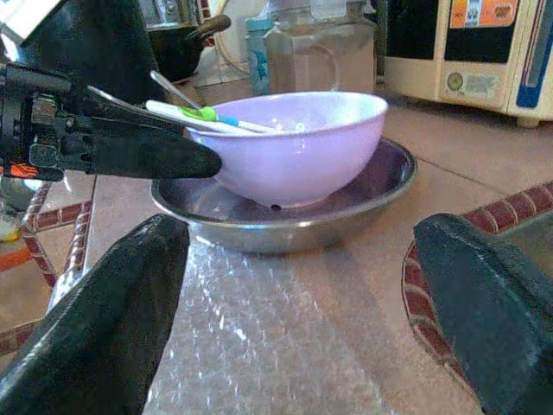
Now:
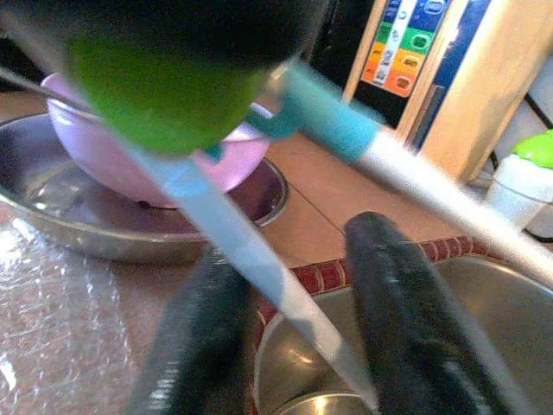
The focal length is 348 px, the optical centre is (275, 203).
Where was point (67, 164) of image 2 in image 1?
[210, 190]
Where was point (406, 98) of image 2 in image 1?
[511, 26]
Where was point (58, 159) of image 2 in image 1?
[203, 187]
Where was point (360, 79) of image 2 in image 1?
[450, 28]
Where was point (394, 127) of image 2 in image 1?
[505, 62]
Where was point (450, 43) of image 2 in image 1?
out of view
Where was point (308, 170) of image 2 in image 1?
[418, 138]
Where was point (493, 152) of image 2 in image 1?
out of view
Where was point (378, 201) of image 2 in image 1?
[507, 145]
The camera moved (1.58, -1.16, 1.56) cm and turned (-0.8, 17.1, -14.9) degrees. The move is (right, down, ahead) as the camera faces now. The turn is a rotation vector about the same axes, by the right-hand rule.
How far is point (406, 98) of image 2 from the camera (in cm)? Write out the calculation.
Same point in image 1: (511, 26)
Lens distortion: small
Corrected for the turn = (511, 26) rotated by (0.8, -17.1, 14.9) degrees = (414, 92)
Parallax in x = 414 - 406 = 8 px, too small to triangulate
Estimated depth ≈ 33.4 cm
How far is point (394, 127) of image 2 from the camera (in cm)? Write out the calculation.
Same point in image 1: (505, 62)
Lens distortion: small
Corrected for the turn = (505, 62) rotated by (0.8, -17.1, 14.9) degrees = (402, 120)
Parallax in x = 402 - 394 = 8 px, too small to triangulate
Estimated depth ≈ 34.7 cm
